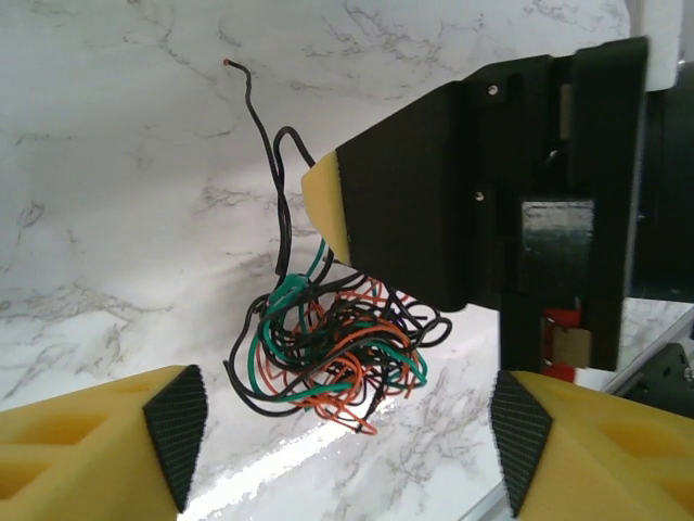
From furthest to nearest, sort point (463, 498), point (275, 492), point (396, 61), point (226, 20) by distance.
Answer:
point (396, 61) > point (463, 498) > point (226, 20) > point (275, 492)

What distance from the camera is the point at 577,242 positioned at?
2.87 inches

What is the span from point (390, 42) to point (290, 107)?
109 millimetres

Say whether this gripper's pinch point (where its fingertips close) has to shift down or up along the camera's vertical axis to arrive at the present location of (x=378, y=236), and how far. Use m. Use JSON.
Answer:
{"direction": "up", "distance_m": 0.036}

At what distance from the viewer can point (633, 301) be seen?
43.0 cm

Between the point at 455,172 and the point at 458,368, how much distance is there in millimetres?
239

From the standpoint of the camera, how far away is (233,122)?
0.839 ft

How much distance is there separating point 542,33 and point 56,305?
0.47m

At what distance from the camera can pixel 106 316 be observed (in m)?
0.21

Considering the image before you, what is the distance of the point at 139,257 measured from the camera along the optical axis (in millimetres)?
221

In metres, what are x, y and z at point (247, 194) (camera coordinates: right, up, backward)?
(-0.058, 0.039, -0.253)

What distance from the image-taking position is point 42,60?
0.698ft

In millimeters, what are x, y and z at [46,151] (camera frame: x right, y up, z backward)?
(-149, 54, -208)

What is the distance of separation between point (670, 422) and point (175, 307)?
21.4cm

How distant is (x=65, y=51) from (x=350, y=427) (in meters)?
0.26

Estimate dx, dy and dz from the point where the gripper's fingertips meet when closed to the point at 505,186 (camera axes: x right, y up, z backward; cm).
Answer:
(3.7, 4.7, -0.5)

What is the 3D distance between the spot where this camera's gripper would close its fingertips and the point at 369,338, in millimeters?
121

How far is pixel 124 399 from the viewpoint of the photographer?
0.07 metres

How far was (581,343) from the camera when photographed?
0.272ft

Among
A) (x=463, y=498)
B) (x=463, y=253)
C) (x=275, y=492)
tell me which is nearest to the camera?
(x=463, y=253)

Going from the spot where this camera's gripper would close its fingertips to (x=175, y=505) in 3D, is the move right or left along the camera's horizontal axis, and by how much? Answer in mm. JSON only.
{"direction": "left", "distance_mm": 34}

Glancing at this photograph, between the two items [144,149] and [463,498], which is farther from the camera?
[463,498]

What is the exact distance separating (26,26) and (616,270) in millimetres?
277

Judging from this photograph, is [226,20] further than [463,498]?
No

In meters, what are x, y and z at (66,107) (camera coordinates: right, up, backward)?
(-0.143, 0.078, -0.215)

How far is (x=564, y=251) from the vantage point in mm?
75

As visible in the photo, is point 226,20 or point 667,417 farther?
point 226,20
